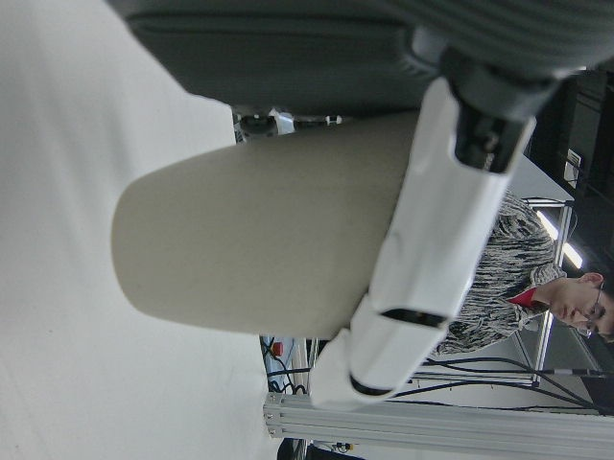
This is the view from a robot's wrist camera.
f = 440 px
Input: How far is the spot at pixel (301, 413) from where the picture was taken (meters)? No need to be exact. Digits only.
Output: 0.66
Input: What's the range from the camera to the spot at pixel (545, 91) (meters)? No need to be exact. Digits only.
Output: 0.07
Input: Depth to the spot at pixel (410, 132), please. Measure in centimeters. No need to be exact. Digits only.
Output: 11
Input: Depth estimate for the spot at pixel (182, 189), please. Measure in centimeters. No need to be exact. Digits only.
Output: 13
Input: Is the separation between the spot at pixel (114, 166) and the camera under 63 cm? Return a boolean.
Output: True
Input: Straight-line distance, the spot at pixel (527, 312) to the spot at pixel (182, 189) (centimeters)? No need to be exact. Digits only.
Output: 162
